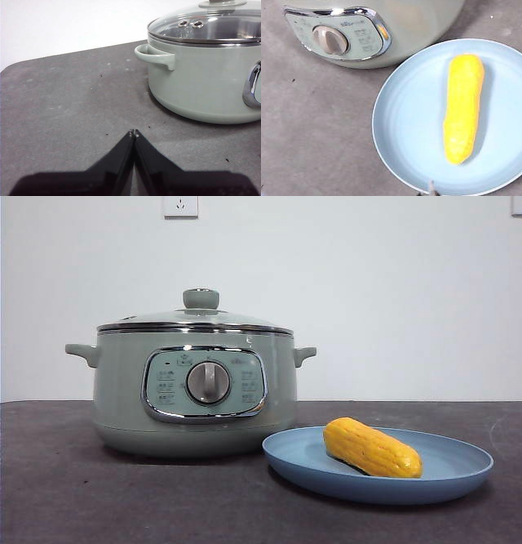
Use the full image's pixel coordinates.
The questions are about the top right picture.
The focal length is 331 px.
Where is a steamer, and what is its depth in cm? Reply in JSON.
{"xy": [402, 12], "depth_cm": 36.1}
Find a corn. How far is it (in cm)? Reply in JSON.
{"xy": [463, 107], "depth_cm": 35.6}
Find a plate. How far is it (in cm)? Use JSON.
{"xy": [402, 115], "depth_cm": 40.5}
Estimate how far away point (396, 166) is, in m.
0.365
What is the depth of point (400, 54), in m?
0.411
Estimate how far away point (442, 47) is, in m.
0.416
